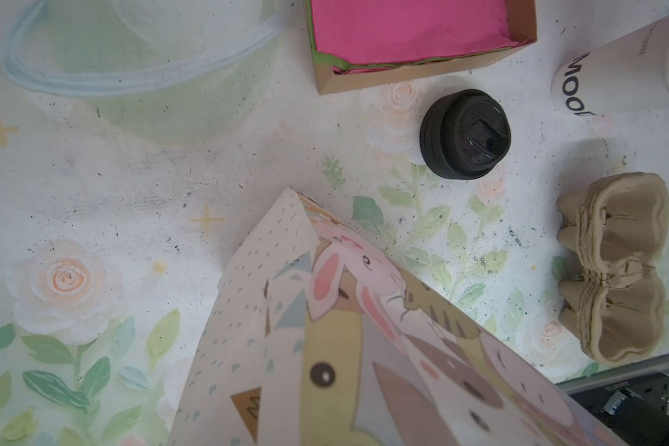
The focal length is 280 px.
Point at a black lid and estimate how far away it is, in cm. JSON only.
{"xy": [464, 127], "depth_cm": 28.8}
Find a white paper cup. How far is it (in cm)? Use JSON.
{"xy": [619, 78], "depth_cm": 27.9}
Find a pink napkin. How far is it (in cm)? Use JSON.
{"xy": [386, 16], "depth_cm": 25.3}
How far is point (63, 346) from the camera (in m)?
0.27
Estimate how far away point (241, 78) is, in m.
0.28
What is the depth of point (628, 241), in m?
0.35
